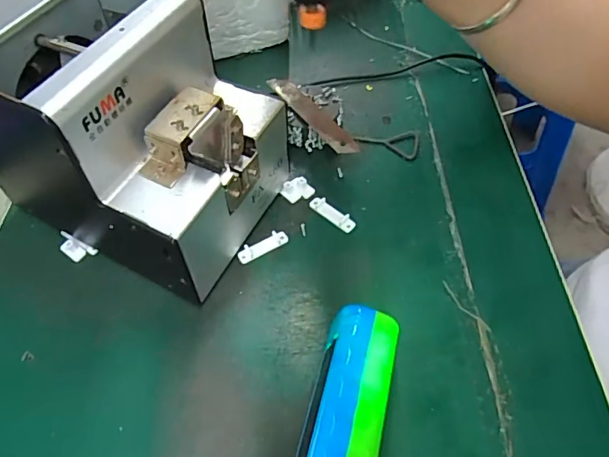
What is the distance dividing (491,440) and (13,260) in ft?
1.060

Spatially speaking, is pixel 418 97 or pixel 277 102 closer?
pixel 277 102

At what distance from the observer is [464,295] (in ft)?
1.047

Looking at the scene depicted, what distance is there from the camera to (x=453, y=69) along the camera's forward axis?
44.3 cm

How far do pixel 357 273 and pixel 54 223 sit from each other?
0.731 feet

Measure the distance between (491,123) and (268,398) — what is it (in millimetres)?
289

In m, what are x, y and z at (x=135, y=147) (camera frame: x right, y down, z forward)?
(-0.102, -0.049, 0.274)

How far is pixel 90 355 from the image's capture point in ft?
0.964

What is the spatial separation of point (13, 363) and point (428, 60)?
16.04 inches

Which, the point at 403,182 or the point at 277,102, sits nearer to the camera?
the point at 277,102

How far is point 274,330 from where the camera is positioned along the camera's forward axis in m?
0.305

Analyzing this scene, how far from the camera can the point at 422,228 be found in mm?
346

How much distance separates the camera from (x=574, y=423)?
0.915 feet

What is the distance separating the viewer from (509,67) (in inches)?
13.79

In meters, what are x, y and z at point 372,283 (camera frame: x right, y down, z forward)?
(0.043, 0.035, 0.324)

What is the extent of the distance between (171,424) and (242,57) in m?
0.344

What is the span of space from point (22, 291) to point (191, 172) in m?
0.156

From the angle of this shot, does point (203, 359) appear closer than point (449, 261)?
Yes

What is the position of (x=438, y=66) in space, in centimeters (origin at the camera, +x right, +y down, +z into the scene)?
(12.0, -14.9, 44.2)

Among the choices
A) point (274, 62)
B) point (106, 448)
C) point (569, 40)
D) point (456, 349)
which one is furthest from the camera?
point (274, 62)

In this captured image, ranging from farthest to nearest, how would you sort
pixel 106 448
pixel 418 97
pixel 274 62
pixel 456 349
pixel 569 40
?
1. pixel 274 62
2. pixel 418 97
3. pixel 569 40
4. pixel 456 349
5. pixel 106 448

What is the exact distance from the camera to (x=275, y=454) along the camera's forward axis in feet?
0.865

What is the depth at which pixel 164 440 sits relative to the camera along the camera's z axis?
267 millimetres
